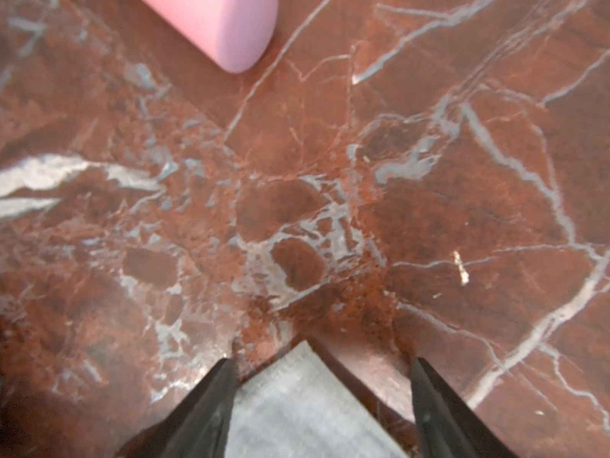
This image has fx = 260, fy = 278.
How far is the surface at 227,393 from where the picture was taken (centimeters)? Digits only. 9.1
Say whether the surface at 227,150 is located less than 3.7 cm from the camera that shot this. nope
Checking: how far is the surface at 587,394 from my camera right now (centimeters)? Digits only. 9.1
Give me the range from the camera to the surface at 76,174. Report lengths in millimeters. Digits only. 98
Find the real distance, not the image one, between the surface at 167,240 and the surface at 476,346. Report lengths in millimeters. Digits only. 121
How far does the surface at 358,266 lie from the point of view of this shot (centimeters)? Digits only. 9.3
